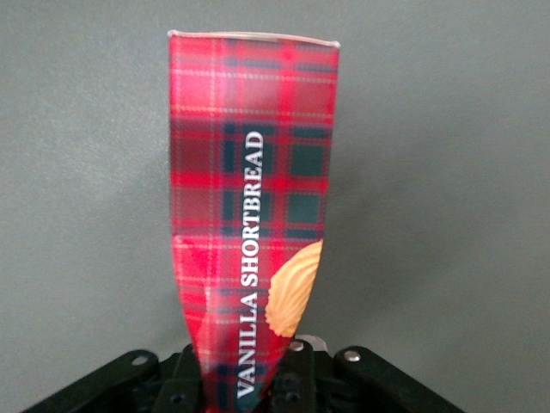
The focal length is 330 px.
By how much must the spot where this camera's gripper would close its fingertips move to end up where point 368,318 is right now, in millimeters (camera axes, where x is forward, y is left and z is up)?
(52, -71, -17)

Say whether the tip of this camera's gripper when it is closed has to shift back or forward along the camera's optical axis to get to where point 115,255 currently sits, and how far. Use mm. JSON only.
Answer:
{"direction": "forward", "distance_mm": 26}

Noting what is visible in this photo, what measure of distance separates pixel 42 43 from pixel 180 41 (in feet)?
0.459

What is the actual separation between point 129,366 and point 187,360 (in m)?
0.018

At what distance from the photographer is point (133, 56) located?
17.1cm

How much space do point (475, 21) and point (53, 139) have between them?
24.0cm

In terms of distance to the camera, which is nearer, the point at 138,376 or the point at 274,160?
the point at 274,160

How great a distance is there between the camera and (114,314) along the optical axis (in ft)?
0.644

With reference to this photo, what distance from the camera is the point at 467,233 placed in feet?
0.696

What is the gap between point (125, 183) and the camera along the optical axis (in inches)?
7.19

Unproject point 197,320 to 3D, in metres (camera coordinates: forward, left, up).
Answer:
(0.089, 0.022, -0.029)

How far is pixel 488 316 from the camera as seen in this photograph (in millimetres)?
226

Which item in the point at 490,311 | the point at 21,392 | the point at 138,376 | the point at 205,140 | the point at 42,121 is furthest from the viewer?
the point at 490,311

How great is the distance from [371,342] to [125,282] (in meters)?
0.159

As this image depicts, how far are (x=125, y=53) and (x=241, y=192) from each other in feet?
0.444

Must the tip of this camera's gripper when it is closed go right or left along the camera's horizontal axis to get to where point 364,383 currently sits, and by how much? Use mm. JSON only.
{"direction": "right", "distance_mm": 37}

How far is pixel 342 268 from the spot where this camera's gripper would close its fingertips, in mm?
70

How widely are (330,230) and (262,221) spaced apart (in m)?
0.122

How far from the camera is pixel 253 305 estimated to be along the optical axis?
8.9cm

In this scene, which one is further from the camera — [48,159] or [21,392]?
[21,392]

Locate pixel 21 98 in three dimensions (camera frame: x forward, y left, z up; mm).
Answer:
(169, 131, 57)

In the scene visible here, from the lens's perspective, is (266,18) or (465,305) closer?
(266,18)

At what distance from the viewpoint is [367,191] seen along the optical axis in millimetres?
199

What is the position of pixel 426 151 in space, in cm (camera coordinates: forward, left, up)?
(19.8, -8.9, 3.6)

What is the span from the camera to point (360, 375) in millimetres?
98

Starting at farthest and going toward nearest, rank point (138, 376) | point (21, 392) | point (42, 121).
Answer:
point (21, 392) > point (42, 121) > point (138, 376)

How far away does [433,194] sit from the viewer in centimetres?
20.4
